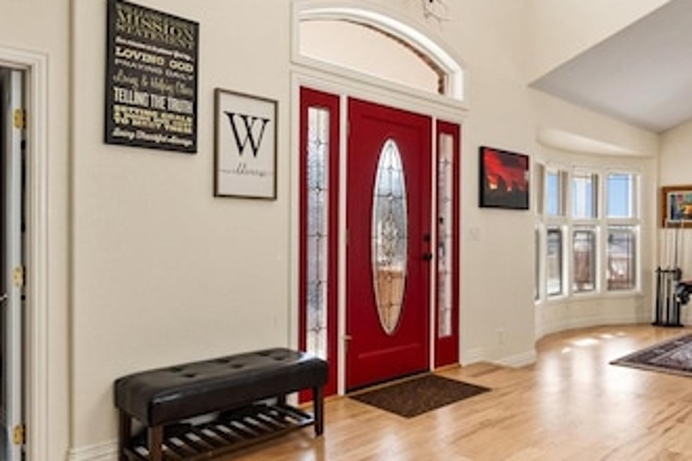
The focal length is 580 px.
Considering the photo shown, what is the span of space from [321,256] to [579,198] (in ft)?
16.7

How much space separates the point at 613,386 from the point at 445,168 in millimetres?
2137

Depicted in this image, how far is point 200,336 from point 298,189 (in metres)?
1.09

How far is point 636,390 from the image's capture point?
4.19m

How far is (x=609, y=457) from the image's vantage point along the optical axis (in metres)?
2.88

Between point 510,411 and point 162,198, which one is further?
point 510,411

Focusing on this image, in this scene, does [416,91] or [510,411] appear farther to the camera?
[416,91]

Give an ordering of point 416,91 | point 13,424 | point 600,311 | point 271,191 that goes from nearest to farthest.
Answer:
1. point 13,424
2. point 271,191
3. point 416,91
4. point 600,311

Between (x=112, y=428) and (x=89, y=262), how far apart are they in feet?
2.68

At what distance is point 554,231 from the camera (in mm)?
7317

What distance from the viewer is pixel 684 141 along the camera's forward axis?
768cm

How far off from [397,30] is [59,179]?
271 cm

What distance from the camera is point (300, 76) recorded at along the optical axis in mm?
3671

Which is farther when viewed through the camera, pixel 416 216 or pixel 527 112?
pixel 527 112

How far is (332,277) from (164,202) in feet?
4.25

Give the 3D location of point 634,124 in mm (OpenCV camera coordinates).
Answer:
(3786, -1385, 7372)

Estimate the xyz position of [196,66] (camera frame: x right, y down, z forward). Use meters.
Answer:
(-0.79, -0.88, 3.15)

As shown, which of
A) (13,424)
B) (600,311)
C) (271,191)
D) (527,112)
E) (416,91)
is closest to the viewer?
(13,424)

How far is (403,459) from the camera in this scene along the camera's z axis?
9.45 feet

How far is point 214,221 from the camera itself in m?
3.25

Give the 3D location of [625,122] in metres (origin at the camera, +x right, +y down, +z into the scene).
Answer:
(3.58, -1.37, 7.18)

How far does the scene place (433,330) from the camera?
4.59 meters

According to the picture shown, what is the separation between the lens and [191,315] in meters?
3.15
